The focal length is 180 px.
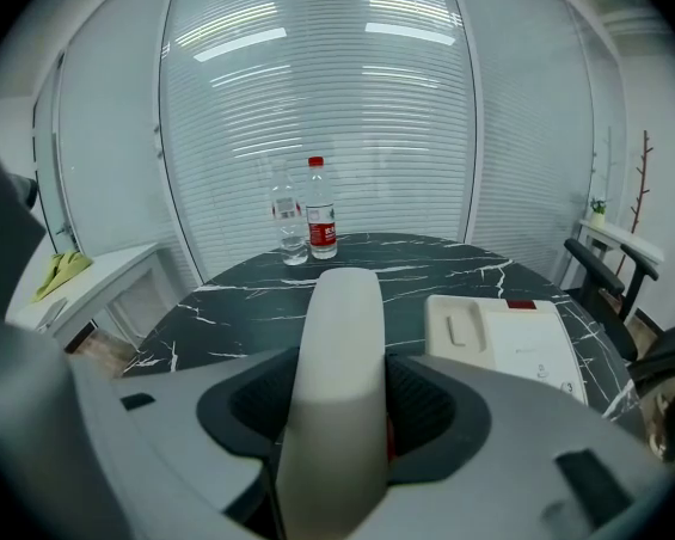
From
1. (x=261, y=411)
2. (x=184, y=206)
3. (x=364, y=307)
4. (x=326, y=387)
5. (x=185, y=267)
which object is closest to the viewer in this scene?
(x=261, y=411)

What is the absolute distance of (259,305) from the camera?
28.7cm

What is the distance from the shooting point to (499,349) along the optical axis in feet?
0.37

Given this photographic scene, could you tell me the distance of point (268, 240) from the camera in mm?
614

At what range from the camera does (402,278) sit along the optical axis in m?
0.33

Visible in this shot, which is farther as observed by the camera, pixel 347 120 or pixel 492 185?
pixel 492 185

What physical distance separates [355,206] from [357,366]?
1.742ft

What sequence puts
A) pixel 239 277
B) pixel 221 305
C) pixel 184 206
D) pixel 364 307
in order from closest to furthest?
pixel 364 307, pixel 221 305, pixel 239 277, pixel 184 206

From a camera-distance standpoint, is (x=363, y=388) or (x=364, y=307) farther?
(x=364, y=307)

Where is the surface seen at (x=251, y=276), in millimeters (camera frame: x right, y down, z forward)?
(-188, 15, 373)

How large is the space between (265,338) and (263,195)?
18.86 inches

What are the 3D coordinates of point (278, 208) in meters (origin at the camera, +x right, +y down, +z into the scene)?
(-0.118, -0.123, 0.340)

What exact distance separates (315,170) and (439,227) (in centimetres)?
48.9

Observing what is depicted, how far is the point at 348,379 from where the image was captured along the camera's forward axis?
97 mm

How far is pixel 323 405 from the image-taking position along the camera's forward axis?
0.09 meters

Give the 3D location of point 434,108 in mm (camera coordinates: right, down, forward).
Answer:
(299, -498, 394)

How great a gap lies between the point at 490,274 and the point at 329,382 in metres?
0.40

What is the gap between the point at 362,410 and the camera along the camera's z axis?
0.283 feet

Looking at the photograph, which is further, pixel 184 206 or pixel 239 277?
pixel 184 206

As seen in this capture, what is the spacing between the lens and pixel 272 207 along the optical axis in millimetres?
341

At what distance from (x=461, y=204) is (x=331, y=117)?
527 mm

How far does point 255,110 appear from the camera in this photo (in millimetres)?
401

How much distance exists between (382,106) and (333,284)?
0.57 m
